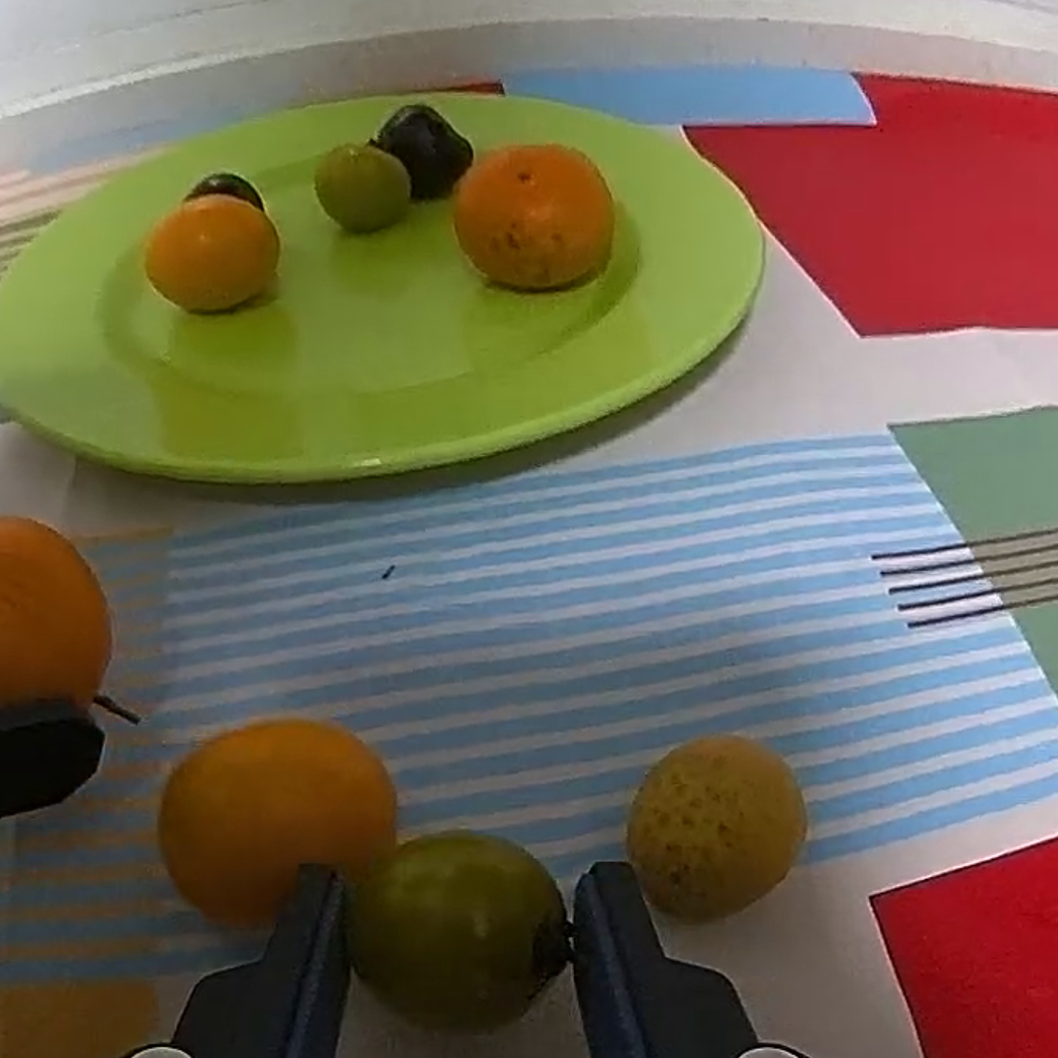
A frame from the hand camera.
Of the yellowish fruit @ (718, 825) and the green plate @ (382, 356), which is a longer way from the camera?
The green plate is further away.
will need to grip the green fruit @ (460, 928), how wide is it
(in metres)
Probably around 0.026 m.
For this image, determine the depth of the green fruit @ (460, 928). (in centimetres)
10.9 cm or so.
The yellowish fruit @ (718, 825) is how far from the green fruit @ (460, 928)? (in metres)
Just about 0.039 m.
